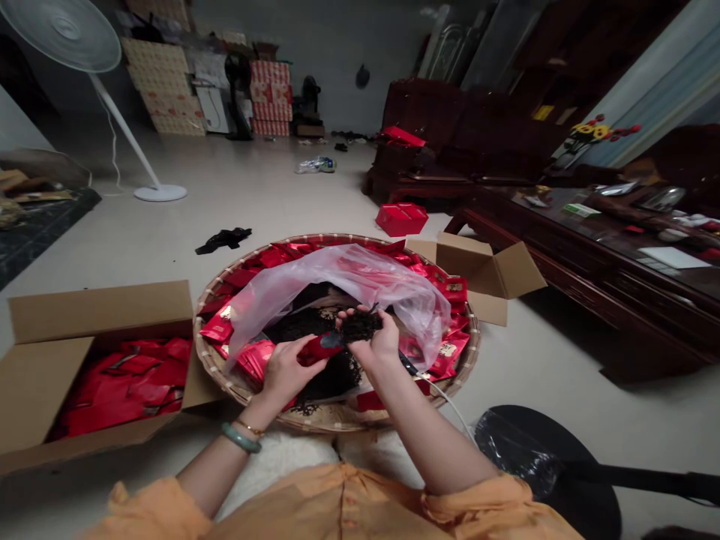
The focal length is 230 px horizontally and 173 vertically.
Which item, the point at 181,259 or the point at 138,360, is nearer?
the point at 138,360

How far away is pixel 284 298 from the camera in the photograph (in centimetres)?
43.5

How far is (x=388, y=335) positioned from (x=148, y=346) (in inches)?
28.07

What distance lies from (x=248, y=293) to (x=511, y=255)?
1.14 meters

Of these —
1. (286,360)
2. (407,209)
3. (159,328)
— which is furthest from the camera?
(407,209)

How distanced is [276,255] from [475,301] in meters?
0.78

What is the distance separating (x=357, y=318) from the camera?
0.38 metres

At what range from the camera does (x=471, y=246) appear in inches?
50.39

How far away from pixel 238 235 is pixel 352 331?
1.28 meters

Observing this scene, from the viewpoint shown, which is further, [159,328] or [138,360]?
[159,328]

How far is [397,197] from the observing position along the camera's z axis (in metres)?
1.89

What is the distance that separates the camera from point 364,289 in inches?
19.79

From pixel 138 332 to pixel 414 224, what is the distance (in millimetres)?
1679

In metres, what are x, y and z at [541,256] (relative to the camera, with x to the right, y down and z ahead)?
(0.960, -0.092, 1.312)

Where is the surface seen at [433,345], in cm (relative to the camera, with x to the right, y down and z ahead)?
(15.5, 21.2, 51.1)

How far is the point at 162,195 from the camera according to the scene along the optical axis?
1.74 metres

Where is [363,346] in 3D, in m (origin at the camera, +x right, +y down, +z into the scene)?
(0.005, 0.153, 0.355)

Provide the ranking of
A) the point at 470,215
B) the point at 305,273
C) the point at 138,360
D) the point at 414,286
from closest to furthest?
the point at 305,273, the point at 414,286, the point at 138,360, the point at 470,215

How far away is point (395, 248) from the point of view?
2.372 feet

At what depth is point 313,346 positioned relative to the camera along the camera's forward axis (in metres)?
0.43

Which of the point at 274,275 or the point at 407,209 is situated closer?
the point at 274,275

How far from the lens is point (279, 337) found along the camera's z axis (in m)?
0.52

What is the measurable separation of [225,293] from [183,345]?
0.34 meters
